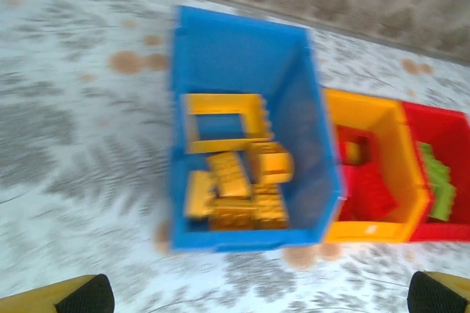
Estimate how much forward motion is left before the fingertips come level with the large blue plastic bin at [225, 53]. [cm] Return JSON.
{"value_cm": 31.9}
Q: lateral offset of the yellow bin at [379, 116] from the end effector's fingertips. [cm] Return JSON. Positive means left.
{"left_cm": -16.8}
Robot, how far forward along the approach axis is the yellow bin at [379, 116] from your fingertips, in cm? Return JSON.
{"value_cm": 34.0}
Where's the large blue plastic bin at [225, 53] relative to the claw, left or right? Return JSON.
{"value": "left"}
